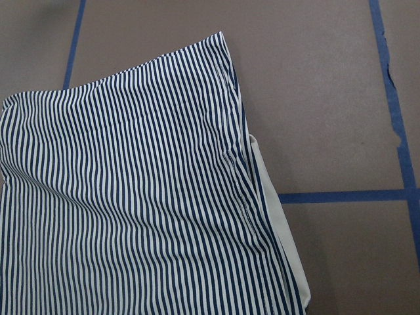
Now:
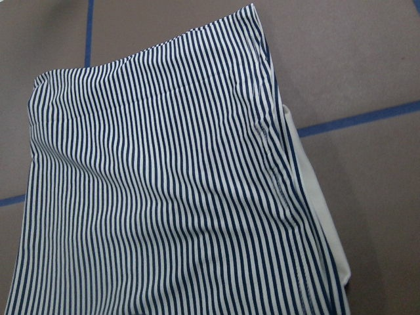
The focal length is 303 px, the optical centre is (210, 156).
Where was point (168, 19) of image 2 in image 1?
[153, 49]
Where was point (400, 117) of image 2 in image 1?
[347, 203]
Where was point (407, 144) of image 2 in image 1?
[347, 232]
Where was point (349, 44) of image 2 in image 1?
[316, 117]
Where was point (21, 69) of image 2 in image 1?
[3, 69]
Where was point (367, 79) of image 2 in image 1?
[326, 157]
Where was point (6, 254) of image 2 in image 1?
out of view
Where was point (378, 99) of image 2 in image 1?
[331, 180]
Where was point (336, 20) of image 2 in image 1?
[309, 88]
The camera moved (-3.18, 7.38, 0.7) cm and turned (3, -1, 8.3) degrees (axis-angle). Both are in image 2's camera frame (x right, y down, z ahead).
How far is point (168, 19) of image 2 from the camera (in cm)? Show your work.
Match in image 1: (153, 49)
Lens distortion: small
Without the rotation = (153, 49) rotated by (-3, 1, -8.3) degrees = (146, 76)
Disparity in y = 76 - 19 = 57 px
Pixels from centre = 76 - 156 = -80 px
Depth = (focal length * move down - pixels from centre * move ahead) / disparity = (303 * 7.38 - (-80) * 0.7) / 57 = (2236.14 - (-56)) / 57 = 2292.14 / 57 = 40.2 cm
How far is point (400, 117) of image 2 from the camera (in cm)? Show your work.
Match in image 1: (347, 203)
Lens distortion: small
Without the rotation = (347, 203) rotated by (-3, 1, -8.3) degrees = (361, 199)
Disparity in y = 199 - 117 = 82 px
Pixels from centre = 199 - 156 = 43 px
Depth = (focal length * move down - pixels from centre * move ahead) / disparity = (303 * 7.38 - 43 * 0.7) / 82 = (2236.14 - 30.1) / 82 = 2206.04 / 82 = 26.9 cm
